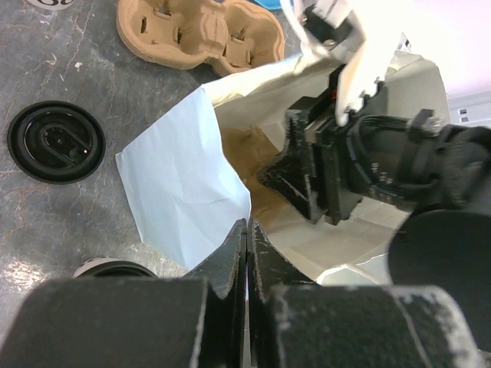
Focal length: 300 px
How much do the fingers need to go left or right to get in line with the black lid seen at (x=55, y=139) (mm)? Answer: Left 199 millimetres
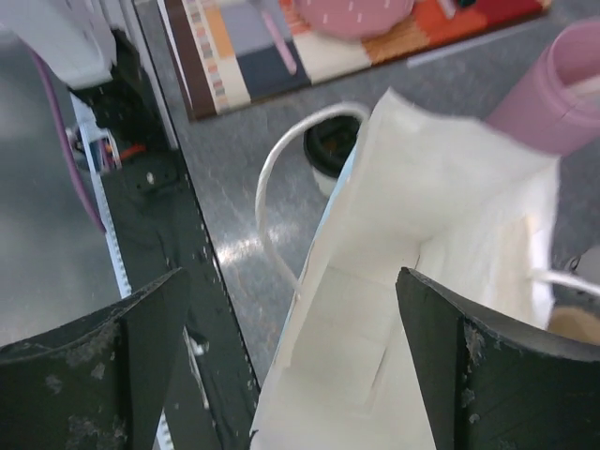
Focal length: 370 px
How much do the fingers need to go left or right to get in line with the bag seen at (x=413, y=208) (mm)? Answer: Right 116 millimetres
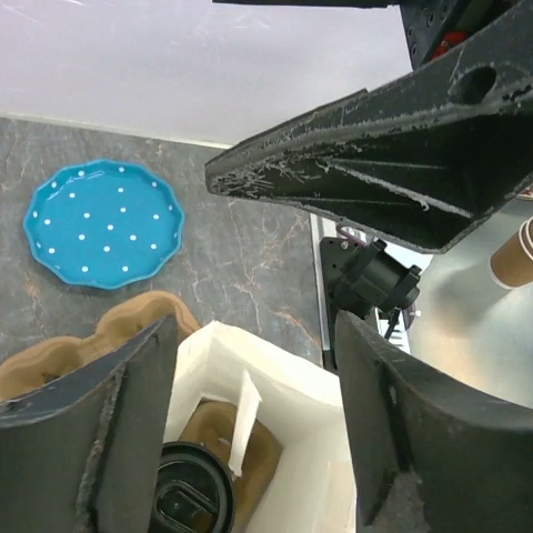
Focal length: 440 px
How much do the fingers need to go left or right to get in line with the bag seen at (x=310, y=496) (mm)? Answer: Right 37 millimetres
